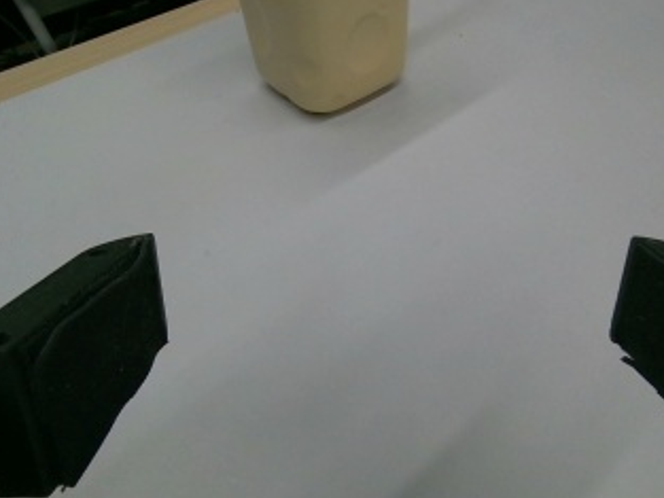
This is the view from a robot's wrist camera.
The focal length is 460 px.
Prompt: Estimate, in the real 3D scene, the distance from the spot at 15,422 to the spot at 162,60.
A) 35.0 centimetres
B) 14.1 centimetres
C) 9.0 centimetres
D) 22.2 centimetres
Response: A) 35.0 centimetres

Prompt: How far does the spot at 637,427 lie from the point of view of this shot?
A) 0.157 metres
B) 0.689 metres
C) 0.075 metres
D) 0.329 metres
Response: A) 0.157 metres

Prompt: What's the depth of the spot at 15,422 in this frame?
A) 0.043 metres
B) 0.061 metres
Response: B) 0.061 metres

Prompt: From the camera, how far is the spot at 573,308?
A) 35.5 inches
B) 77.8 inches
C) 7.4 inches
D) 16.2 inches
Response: C) 7.4 inches

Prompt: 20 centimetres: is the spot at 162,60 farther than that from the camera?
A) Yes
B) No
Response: A) Yes

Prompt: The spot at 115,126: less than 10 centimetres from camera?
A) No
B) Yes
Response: A) No

